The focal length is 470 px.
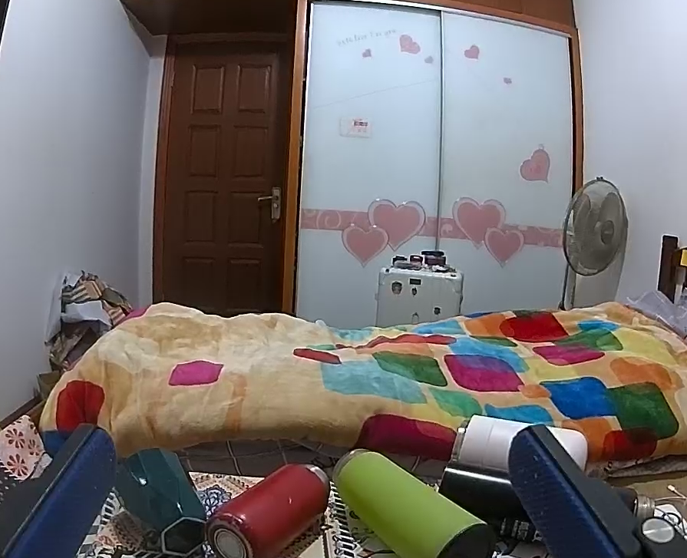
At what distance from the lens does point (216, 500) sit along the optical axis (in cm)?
42.2

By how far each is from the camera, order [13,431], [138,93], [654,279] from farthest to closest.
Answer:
[138,93] > [654,279] > [13,431]

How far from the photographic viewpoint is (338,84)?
7.230 feet

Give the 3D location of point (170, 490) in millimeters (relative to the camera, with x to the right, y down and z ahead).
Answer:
(-139, 172, 338)

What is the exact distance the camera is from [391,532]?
33.6 cm

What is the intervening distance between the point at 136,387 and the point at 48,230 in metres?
1.328

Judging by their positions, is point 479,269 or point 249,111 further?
point 249,111

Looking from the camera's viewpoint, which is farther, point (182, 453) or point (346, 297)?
point (346, 297)

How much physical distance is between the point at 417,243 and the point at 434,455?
1694mm

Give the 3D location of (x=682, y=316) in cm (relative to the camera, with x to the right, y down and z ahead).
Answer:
(106.5, 10.7, 119.7)

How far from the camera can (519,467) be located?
4.38 inches

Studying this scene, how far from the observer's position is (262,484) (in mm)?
363

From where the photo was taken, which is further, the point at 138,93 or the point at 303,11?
the point at 138,93

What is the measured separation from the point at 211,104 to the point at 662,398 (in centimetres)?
278.3

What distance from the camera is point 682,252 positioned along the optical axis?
4.757 feet

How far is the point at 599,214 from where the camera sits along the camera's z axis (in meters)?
1.799

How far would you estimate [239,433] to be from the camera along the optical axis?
646mm

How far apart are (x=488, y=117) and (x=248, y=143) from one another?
142.8 centimetres

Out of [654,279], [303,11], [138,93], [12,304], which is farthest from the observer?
[138,93]

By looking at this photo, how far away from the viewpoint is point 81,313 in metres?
1.736

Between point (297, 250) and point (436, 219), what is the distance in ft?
2.301

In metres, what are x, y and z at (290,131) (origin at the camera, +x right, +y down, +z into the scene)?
(-0.247, -0.708, 2.180)

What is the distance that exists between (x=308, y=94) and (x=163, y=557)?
7.227 feet
